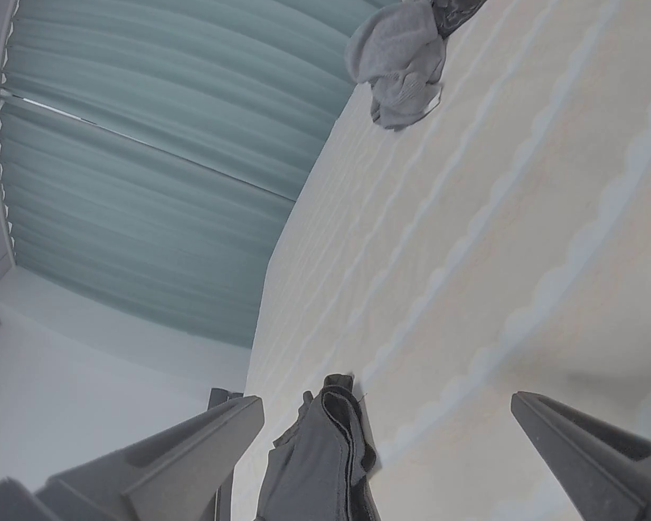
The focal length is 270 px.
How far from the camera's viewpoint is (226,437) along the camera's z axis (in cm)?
7.6

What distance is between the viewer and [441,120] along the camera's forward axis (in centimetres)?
26.7

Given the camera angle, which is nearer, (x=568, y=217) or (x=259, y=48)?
(x=568, y=217)

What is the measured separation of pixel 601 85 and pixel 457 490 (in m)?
0.256

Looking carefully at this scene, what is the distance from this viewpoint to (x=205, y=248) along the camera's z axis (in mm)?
1938

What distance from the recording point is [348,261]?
387 millimetres

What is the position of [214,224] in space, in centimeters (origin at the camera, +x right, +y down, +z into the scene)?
(-75.8, -23.7, 183.1)

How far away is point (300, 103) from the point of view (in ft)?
4.575

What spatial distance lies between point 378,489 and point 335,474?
0.178ft

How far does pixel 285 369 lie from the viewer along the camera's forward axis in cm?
52.3

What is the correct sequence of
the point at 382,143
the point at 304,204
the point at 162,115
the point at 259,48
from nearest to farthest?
1. the point at 382,143
2. the point at 304,204
3. the point at 259,48
4. the point at 162,115

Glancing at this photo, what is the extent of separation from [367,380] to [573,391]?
18.2cm

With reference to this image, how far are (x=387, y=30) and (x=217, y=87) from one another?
136.4 centimetres

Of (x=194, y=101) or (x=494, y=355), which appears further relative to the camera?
(x=194, y=101)

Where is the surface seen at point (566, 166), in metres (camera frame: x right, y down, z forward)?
(0.134, -0.055, 0.113)

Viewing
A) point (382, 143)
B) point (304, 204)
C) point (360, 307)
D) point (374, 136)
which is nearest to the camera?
point (360, 307)

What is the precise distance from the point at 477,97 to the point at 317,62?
138.4cm

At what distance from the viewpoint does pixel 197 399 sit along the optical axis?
7.738ft

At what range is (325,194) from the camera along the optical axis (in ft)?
2.398

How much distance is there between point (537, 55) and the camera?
0.484 ft

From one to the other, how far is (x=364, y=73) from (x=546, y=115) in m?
0.299

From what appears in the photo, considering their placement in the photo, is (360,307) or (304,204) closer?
(360,307)

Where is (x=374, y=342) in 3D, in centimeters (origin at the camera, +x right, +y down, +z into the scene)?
(4.5, 7.8, 25.1)
